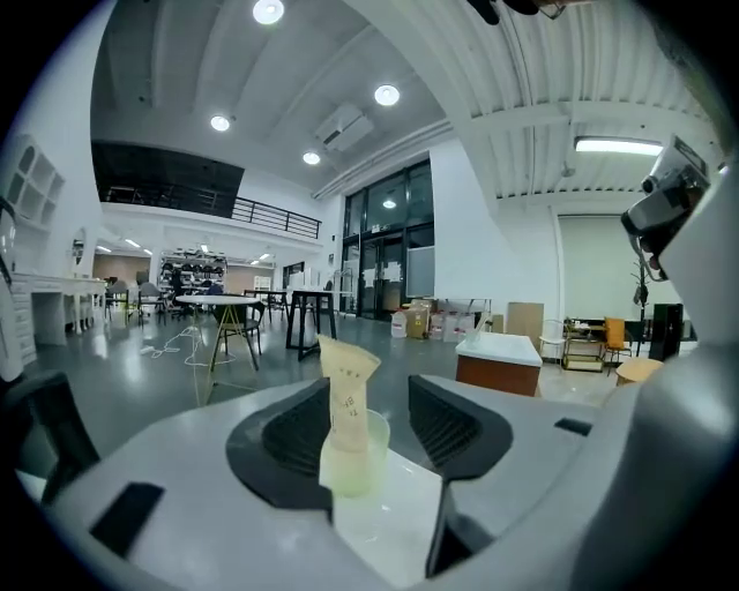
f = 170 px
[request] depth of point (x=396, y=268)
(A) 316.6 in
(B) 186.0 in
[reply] (B) 186.0 in
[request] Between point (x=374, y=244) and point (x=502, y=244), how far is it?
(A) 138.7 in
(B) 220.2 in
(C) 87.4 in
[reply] (A) 138.7 in
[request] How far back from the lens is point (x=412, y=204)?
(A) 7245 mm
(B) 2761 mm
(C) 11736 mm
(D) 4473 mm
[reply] (D) 4473 mm
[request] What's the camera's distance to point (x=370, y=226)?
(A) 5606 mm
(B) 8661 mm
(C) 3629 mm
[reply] (A) 5606 mm
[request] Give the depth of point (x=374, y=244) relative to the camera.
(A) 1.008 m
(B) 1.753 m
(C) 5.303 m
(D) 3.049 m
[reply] (C) 5.303 m
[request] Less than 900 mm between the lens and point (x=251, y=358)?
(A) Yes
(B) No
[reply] (B) No
